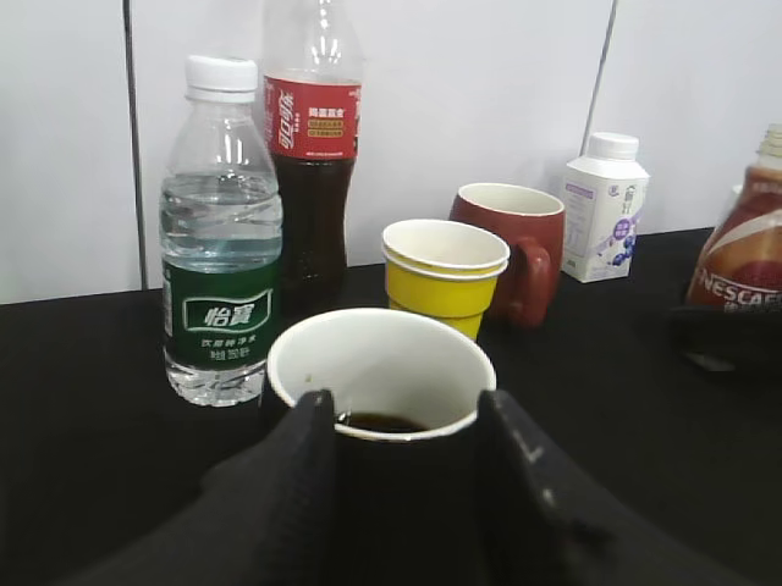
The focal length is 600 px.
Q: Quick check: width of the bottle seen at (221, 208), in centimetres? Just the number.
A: 5.6
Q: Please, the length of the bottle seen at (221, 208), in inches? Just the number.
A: 6.7
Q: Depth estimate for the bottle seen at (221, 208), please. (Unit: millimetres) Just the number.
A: 279
